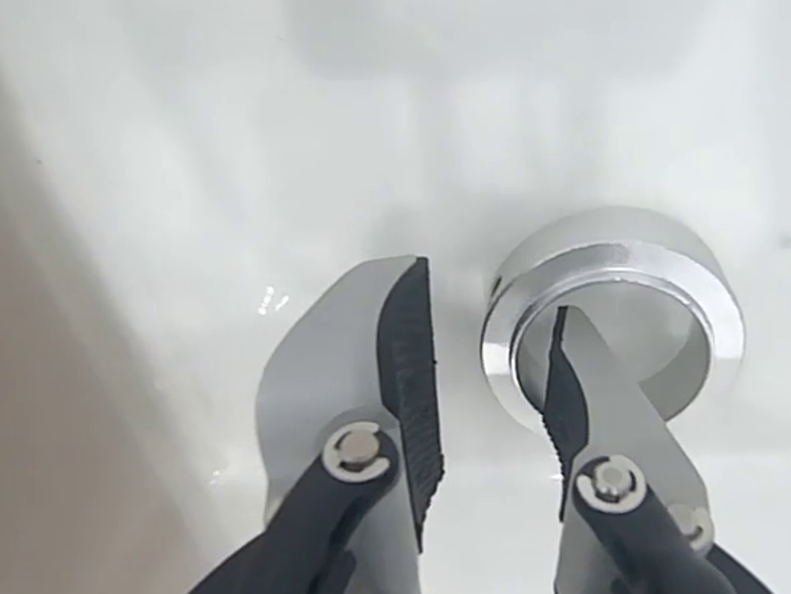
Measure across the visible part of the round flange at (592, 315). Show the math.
Actual span ~ 4.6 cm
Opposite edges: (483, 322), (739, 307)
Span in pixels = sqrt((739 - 483)**2 + (322 - 307)**2) = 256 px
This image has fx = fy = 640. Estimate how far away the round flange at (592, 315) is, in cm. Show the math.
Depth = focal length * actual span / span in pixels = 640 * 4.6 / 256 = 11.5 cm
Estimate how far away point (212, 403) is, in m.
0.15
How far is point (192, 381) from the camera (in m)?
0.15
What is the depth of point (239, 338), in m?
0.14
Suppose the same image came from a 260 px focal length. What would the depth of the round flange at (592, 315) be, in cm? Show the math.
Depth = focal length * actual span / span in pixels = 260 * 4.6 / 256 = 4.7 cm
